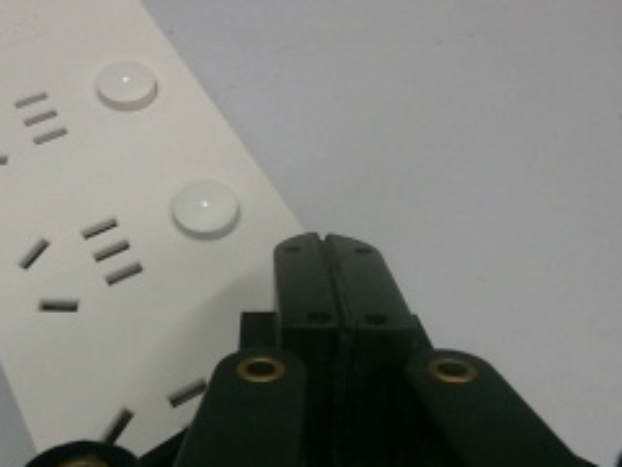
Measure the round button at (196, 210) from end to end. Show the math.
Physical span: about 1.5 cm
Edge pixels: (171, 210), (238, 210)
Span in pixels = 238 - 171 = 67 px
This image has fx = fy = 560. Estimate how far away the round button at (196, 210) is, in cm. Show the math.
Depth = focal length * physical span / span in pixels = 560 * 1.5 / 67 = 12.5 cm
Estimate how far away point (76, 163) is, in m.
0.128
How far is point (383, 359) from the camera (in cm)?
8.3
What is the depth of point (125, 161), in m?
0.130
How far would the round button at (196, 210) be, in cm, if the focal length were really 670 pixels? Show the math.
Depth = focal length * physical span / span in pixels = 670 * 1.5 / 67 = 15.0 cm
